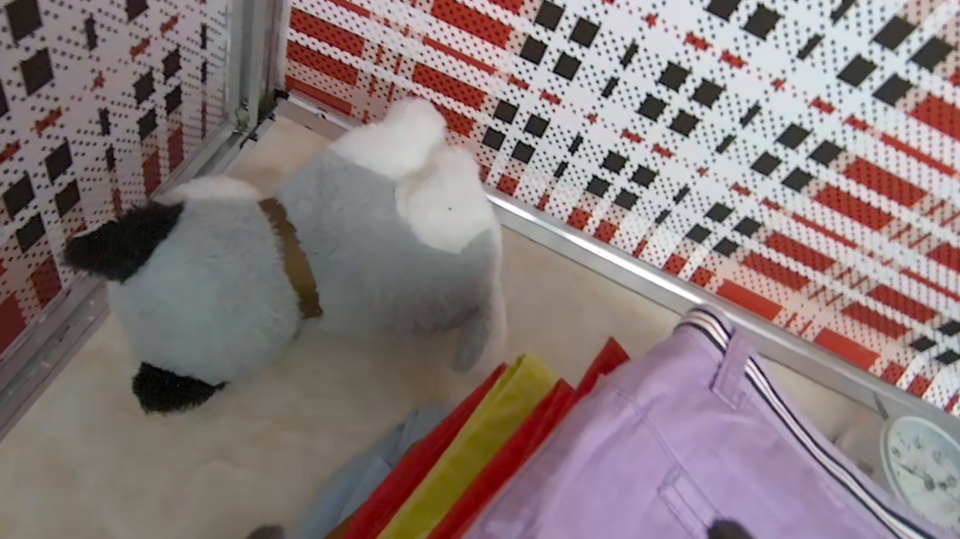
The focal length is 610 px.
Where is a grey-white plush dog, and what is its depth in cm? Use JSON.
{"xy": [291, 256], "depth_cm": 36.9}
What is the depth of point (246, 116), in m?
0.571
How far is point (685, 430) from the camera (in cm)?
24.8
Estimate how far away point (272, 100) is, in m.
0.581
